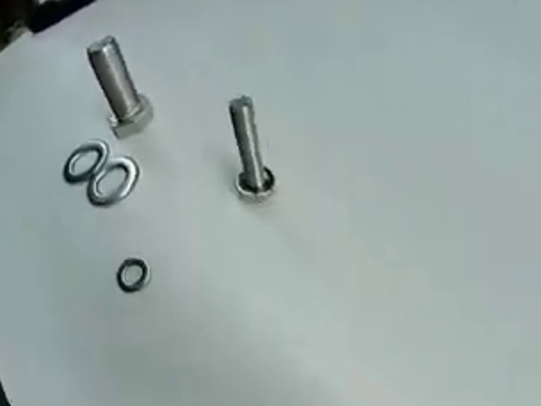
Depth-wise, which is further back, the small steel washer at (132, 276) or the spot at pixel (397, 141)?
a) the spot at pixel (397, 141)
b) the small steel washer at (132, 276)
a) the spot at pixel (397, 141)
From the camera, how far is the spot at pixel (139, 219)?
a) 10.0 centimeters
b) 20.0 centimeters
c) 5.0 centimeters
b) 20.0 centimeters
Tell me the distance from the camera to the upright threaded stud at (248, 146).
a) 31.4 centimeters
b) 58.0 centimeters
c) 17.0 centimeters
c) 17.0 centimeters
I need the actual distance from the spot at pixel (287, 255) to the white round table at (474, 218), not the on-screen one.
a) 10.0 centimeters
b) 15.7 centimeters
a) 10.0 centimeters
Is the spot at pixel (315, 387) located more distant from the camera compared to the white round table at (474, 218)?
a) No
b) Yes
a) No
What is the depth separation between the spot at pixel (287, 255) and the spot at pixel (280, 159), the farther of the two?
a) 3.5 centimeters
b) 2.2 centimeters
a) 3.5 centimeters
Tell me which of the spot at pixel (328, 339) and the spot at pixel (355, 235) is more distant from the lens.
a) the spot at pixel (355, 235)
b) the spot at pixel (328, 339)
a) the spot at pixel (355, 235)
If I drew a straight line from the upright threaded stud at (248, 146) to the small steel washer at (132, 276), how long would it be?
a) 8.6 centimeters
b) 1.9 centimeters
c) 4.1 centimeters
a) 8.6 centimeters
